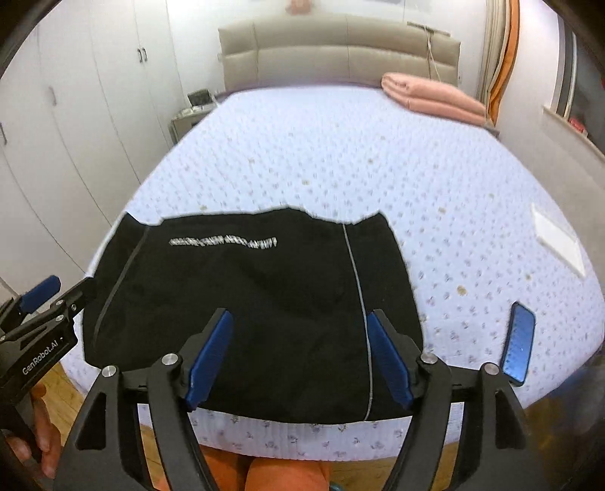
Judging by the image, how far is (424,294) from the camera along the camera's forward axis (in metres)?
0.368

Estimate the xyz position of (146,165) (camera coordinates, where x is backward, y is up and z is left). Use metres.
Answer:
(-1.345, 0.630, 1.140)

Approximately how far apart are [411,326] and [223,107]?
1.454 m

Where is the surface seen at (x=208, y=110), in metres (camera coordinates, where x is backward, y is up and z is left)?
(-1.486, 1.117, 0.743)

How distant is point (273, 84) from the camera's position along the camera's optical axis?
1.370 metres

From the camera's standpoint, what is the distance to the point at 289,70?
1.292 m

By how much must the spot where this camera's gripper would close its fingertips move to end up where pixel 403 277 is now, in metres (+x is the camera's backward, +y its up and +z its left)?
(-0.230, -0.005, -0.164)

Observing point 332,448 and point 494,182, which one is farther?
point 494,182

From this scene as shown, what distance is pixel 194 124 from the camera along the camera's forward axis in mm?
1561

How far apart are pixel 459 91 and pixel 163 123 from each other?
2237mm

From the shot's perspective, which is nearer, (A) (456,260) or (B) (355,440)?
(B) (355,440)

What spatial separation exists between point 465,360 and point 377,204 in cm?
39.2

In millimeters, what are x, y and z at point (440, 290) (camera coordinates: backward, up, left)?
(-371, -70, -252)

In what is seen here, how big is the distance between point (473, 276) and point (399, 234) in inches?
7.38

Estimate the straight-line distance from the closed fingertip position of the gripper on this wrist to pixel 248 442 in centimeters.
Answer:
26.3

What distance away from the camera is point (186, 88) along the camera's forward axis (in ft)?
5.009

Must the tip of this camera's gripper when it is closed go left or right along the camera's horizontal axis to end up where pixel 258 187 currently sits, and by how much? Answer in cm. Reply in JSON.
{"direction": "left", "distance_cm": 11.8}

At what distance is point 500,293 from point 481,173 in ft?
1.773

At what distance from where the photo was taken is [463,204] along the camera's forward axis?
52.5 cm

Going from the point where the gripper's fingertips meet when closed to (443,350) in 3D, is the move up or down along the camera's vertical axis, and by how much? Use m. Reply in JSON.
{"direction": "down", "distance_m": 0.123}

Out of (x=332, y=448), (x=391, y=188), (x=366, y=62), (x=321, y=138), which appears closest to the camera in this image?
(x=332, y=448)

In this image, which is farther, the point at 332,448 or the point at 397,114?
the point at 397,114

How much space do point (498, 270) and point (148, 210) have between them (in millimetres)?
924

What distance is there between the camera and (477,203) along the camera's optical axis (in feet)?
1.740

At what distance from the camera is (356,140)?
2.481 feet

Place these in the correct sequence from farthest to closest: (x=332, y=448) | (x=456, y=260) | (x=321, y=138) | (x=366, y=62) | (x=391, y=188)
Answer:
1. (x=366, y=62)
2. (x=321, y=138)
3. (x=391, y=188)
4. (x=456, y=260)
5. (x=332, y=448)

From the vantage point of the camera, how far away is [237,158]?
70.4cm
